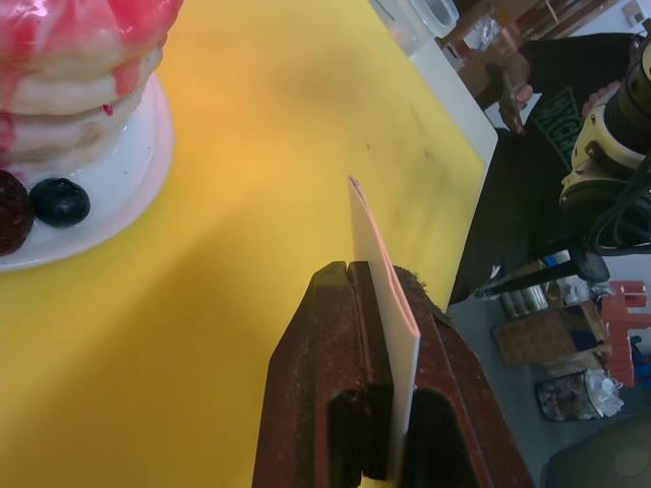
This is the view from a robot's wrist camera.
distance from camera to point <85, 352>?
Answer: 10.6 centimetres, roughly.
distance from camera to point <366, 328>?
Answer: 6.6 centimetres, roughly.
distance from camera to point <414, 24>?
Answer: 41.3 centimetres, roughly.
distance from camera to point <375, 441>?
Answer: 6.2 centimetres, roughly.
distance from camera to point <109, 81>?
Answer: 9.1 centimetres, roughly.
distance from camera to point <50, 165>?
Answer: 10.0 centimetres, roughly.
